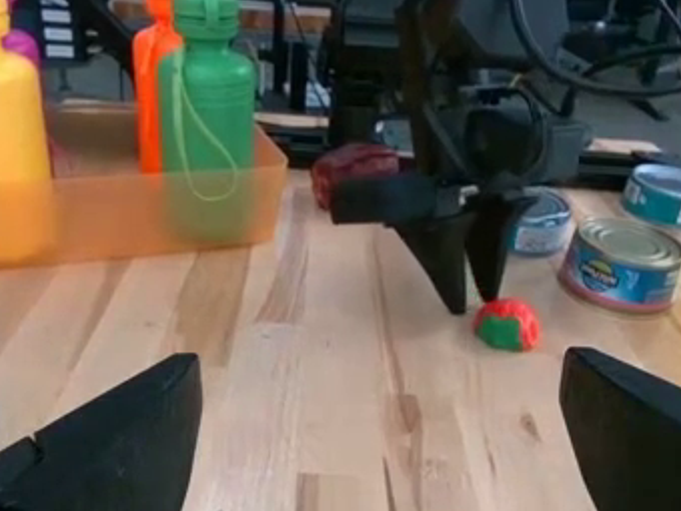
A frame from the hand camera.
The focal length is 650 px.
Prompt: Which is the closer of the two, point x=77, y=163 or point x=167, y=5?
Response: point x=167, y=5

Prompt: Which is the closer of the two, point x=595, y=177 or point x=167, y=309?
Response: point x=167, y=309

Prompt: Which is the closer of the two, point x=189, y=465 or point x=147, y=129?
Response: point x=189, y=465

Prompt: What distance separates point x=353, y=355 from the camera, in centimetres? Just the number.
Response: 40.5

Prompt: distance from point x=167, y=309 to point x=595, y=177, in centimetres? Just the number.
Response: 48.6

